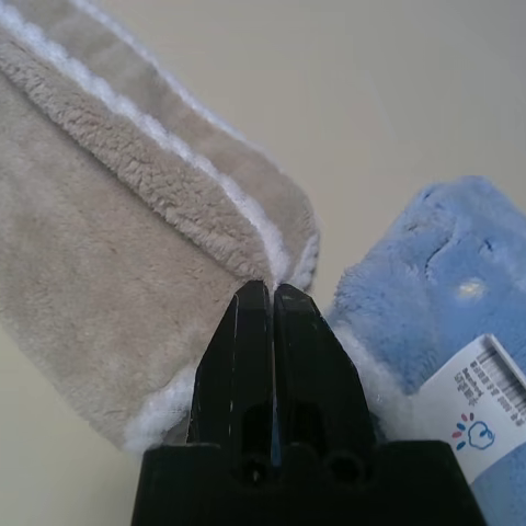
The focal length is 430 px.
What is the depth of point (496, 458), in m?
0.108
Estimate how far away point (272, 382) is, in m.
0.086
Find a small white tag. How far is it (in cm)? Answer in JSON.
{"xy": [478, 406], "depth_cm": 11.1}
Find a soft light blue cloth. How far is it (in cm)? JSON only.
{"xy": [461, 269], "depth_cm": 14.2}
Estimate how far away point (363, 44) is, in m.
0.289
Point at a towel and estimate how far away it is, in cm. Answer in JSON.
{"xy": [105, 214], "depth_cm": 15.9}
